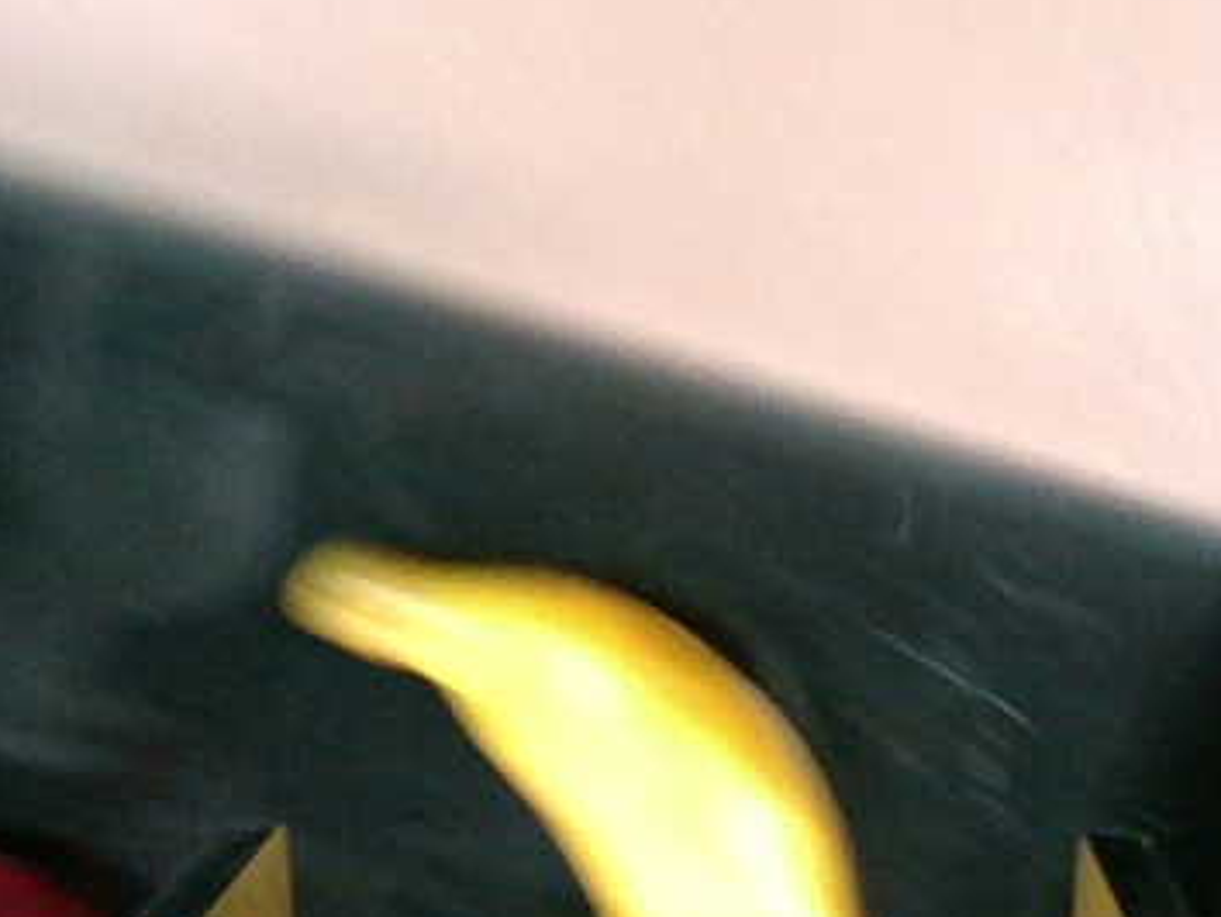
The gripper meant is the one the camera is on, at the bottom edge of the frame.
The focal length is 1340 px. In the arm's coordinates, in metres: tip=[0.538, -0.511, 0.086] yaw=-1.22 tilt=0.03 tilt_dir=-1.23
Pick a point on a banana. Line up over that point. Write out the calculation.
Banana: at (674, 784)
Where the gripper would land: (693, 739)
Error right in the picture ≈ -0.004 m
Error up in the picture ≈ -0.007 m
Picture right, in the arm's axes = (cos(yaw), sin(yaw)) = (cos(-1.22), sin(-1.22)) = (0.344, -0.939)
Picture up, in the arm's axes = (-sin(yaw), cos(yaw)) = (0.939, 0.344)
Move = error right × picture right + error up × picture up = -0.004 × (0.344, -0.939) + (-0.007) × (0.939, 0.344) = (-0.008, 0.001) m
New position = tip + move = (0.538, -0.511) + (-0.008, 0.001) = (0.530, -0.510) m
Distance to move = √((-0.008)² + 0.001²) = 0.008 m
Already lined up (within 0.02 m)? 0.008 < 0.02, so yes
